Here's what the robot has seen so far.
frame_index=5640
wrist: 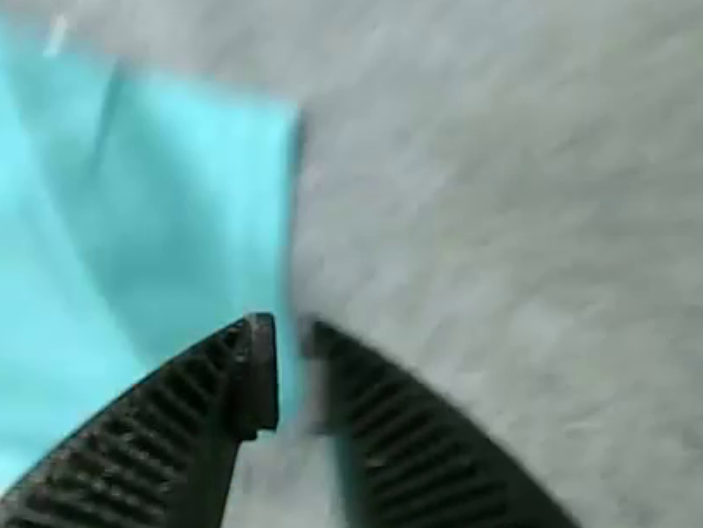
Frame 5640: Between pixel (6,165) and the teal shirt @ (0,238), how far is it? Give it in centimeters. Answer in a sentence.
The teal shirt @ (0,238) and pixel (6,165) are 2 centimetres apart.
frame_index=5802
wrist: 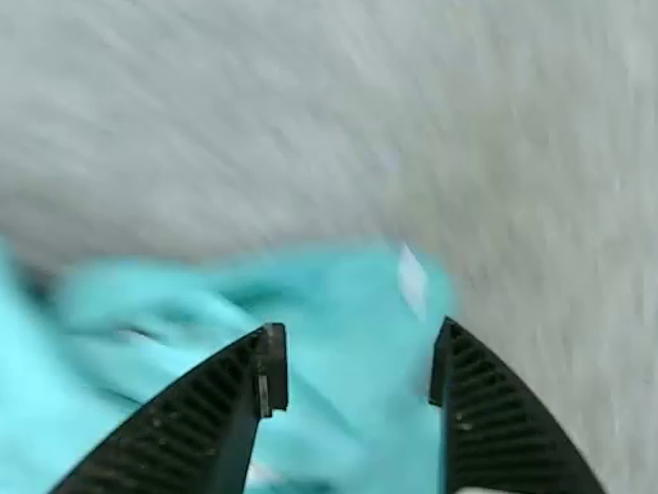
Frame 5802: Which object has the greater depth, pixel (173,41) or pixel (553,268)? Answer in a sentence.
Of pixel (173,41) and pixel (553,268), the one farther from the camera is pixel (553,268).
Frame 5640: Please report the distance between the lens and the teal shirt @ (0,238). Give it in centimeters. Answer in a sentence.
Measured from the camera, the teal shirt @ (0,238) is 22 centimetres away.
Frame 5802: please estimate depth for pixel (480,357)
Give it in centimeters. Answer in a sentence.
Pixel (480,357) is at a depth of 12 centimetres.
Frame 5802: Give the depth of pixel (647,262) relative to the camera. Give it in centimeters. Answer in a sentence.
The camera is separated from pixel (647,262) by 27 centimetres.
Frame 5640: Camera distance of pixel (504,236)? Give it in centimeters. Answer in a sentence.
The camera's distance to pixel (504,236) comes out to 23 centimetres.
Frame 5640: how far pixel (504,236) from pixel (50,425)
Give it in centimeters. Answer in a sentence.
The Euclidean distance from pixel (504,236) to pixel (50,425) measures 14 centimetres.
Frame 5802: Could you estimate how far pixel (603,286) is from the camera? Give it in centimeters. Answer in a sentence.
The image puts pixel (603,286) at a depth of 26 centimetres.
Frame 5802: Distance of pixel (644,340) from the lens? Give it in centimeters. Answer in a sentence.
Relative to the camera, pixel (644,340) sits at a depth of 26 centimetres.
